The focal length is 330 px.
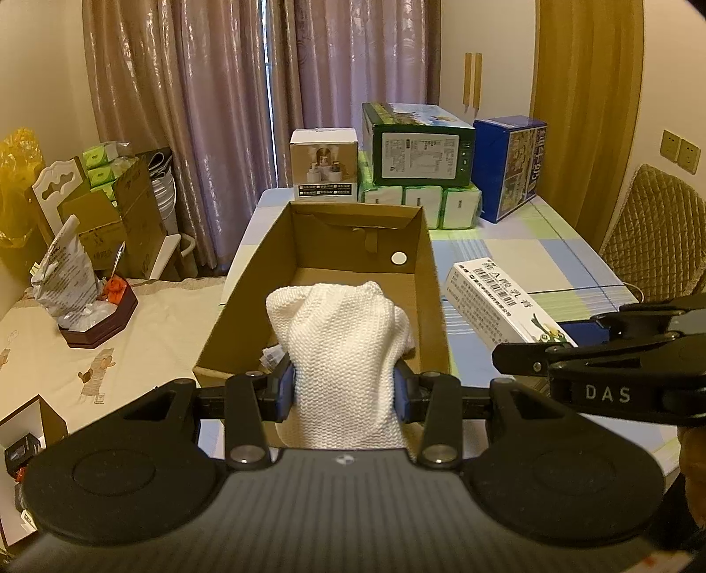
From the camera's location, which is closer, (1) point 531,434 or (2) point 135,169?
(1) point 531,434

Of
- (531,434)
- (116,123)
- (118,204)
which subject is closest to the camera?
(531,434)

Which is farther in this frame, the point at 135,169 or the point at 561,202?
the point at 135,169

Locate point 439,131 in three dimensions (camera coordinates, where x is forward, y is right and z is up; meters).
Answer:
(0.562, 0.180, 0.281)

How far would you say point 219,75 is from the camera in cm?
130.1

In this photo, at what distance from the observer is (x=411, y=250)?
1.756 ft

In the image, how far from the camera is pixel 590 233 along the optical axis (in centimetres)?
100.6

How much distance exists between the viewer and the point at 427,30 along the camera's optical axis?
3.972 ft

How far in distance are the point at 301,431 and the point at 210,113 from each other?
1692 millimetres

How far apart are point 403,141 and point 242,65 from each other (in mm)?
1187

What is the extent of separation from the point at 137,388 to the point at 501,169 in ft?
3.285

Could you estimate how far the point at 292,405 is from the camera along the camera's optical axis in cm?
12.7

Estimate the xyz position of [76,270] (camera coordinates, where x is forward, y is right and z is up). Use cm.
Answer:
(80.7, -87.5, 2.8)

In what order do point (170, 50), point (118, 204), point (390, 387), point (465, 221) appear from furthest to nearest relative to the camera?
1. point (170, 50)
2. point (118, 204)
3. point (465, 221)
4. point (390, 387)

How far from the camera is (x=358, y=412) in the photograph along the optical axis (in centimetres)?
11.9

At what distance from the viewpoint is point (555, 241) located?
0.651m

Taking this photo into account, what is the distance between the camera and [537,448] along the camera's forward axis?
55 mm

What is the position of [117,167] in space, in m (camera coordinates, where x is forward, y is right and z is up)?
(1.063, -0.939, 0.460)

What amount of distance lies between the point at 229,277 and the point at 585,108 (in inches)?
43.20

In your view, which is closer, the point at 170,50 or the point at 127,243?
the point at 127,243

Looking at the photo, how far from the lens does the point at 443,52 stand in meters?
1.234

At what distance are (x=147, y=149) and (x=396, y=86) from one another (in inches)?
54.31

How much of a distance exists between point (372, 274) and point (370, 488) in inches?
20.47
